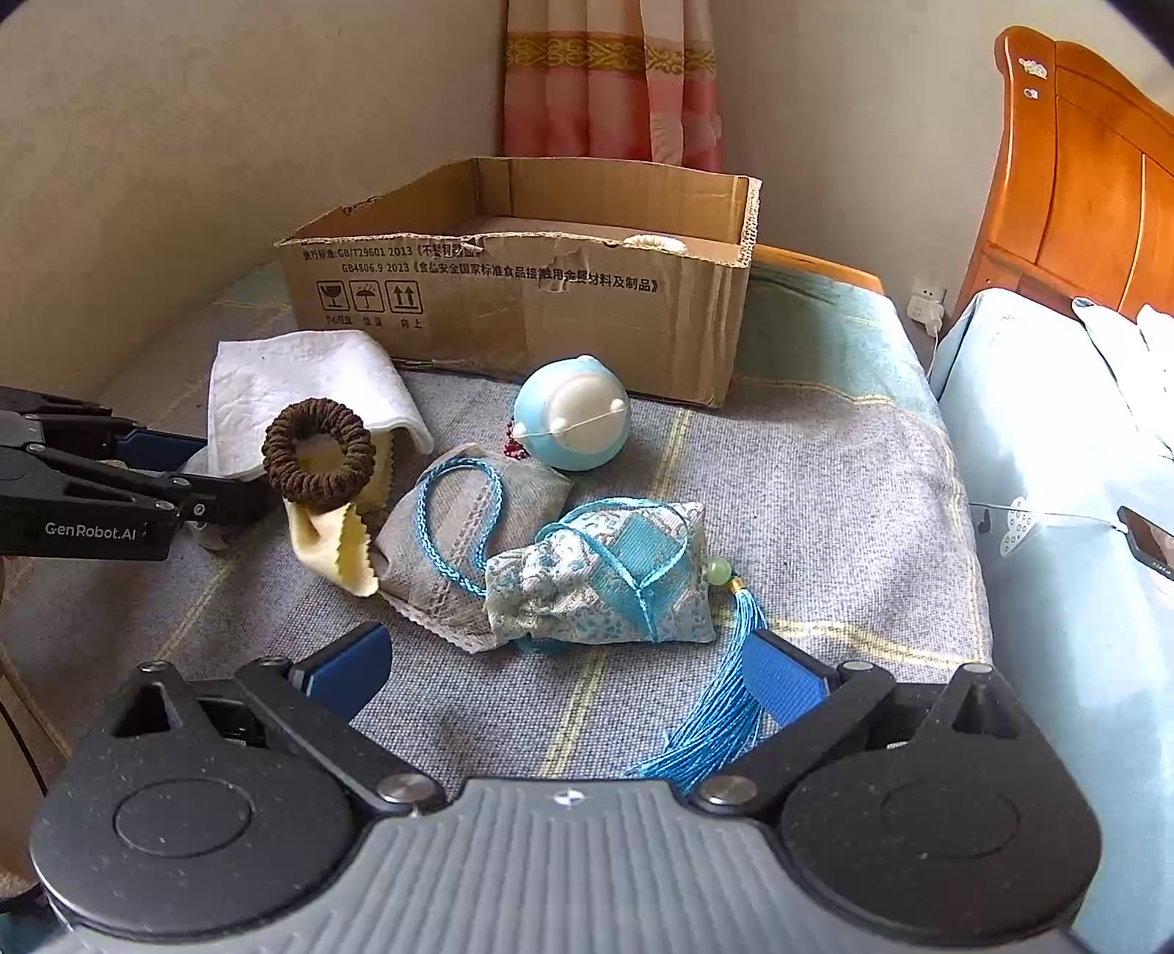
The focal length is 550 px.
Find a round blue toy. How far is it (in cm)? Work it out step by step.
Location: (572, 409)
Endpoints: (531, 375), (615, 455)
Size in pixels = sqrt((615 - 531)**2 + (455 - 375)**2) = 116 px
Actual size ~ 4.5 cm
Depth = focal length * actual size / size in pixels = 550 * 4.5 / 116 = 21.3 cm
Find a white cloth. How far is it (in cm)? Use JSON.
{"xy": [258, 379], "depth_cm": 22.8}
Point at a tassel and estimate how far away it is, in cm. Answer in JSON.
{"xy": [719, 730], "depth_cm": 14.5}
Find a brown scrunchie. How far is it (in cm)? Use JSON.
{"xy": [315, 415], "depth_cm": 17.6}
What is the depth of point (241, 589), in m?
0.187
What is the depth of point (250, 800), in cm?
4.8
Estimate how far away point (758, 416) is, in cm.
25.4
